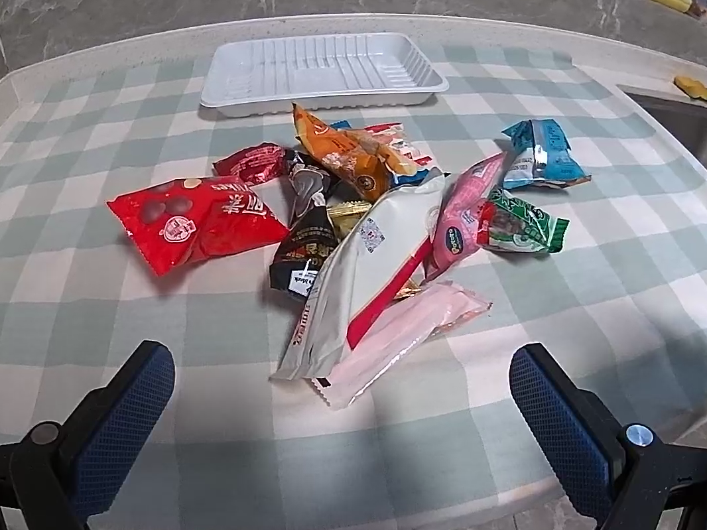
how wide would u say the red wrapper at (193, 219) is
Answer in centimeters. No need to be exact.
5 cm
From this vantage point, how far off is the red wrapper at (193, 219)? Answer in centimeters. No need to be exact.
24 cm
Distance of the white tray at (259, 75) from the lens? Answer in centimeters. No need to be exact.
52 cm
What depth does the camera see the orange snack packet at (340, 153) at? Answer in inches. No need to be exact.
12 in
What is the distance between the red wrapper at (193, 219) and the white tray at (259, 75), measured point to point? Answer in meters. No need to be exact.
0.35 m
